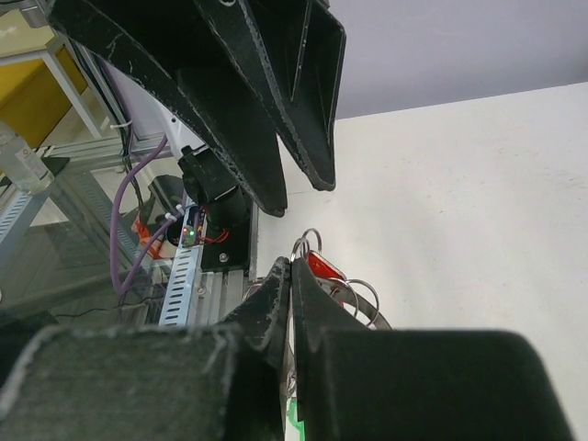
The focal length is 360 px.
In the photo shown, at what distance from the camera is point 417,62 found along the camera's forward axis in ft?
2.33

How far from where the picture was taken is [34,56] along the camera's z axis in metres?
1.60

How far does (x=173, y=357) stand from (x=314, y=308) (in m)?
0.06

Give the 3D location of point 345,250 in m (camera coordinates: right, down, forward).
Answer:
(0.069, 0.038, 0.493)

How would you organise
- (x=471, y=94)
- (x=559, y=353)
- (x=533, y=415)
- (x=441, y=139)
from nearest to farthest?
(x=533, y=415) < (x=559, y=353) < (x=441, y=139) < (x=471, y=94)

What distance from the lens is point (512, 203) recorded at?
0.51 m

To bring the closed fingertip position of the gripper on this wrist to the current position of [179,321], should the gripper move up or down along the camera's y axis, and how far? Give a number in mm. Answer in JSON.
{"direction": "down", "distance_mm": 108}

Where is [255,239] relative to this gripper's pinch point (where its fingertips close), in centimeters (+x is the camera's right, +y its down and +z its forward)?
(-5.7, 0.7, 38.4)

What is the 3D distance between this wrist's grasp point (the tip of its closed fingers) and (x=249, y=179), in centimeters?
4.1

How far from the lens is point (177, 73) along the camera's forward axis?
14.9 centimetres

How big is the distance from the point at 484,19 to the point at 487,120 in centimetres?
19.1

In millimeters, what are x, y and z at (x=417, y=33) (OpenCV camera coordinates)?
(231, -359, 672)

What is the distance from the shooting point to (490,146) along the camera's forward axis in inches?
23.59

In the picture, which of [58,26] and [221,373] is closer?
[221,373]

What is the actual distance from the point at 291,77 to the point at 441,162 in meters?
0.51

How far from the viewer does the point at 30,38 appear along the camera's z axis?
1.67m

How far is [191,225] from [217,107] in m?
0.45

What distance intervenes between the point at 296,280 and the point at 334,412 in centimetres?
8.5

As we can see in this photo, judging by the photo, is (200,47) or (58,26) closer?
(58,26)

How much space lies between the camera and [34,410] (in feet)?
0.10

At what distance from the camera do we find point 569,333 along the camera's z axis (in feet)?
1.23

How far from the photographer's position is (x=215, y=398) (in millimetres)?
30

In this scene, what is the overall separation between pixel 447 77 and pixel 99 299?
856 millimetres

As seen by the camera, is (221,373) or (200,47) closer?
(221,373)

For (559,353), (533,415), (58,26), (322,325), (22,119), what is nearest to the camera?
(533,415)

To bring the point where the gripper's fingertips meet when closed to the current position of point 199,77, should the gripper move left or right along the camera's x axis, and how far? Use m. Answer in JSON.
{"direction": "left", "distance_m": 0.040}

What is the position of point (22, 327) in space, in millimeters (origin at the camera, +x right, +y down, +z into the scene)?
(-390, 149, 506)
